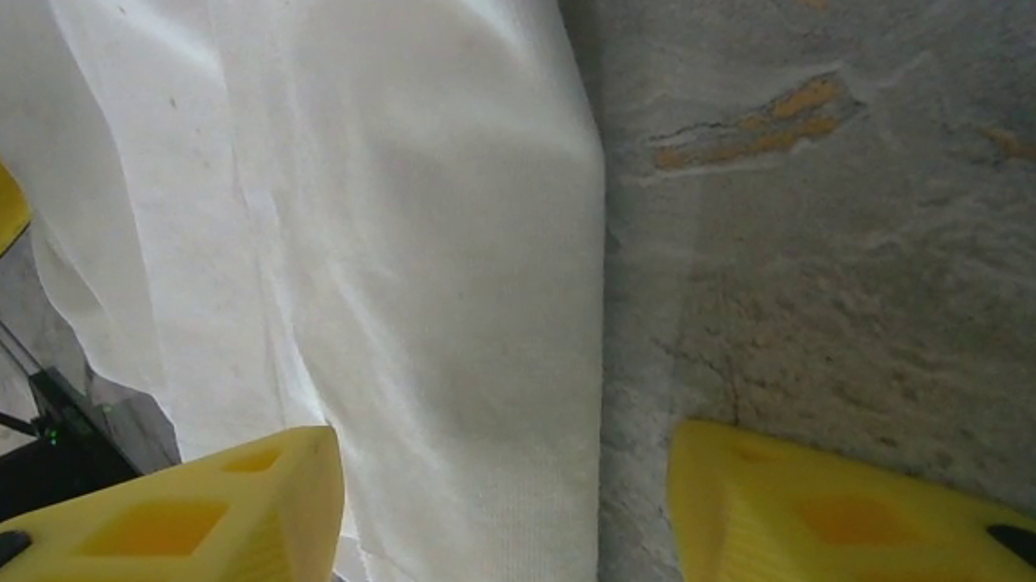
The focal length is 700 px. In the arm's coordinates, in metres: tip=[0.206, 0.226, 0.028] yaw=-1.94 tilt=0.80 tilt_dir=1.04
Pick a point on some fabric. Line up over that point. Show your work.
Fabric: at (288, 112)
Spot straight below the gripper: (547, 427)
Error right in the picture ≈ -0.054 m
Error up in the picture ≈ 0.038 m
Picture right, in the arm's axes = (cos(yaw), sin(yaw)) = (cos(-1.94), sin(-1.94)) = (-0.361, -0.933)
Picture up, in the arm's axes = (-sin(yaw), cos(yaw)) = (0.933, -0.361)
Move = error right × picture right + error up × picture up = -0.054 × (-0.361, -0.933) + 0.038 × (0.933, -0.361) = (0.055, 0.037) m
New position = tip + move = (0.206, 0.226) + (0.055, 0.037) = (0.261, 0.263) m
Length of the move = √(0.055² + 0.037²) = 0.066 m
Lined up already (within 0.02 m)? 0.066 ≥ 0.02, so no
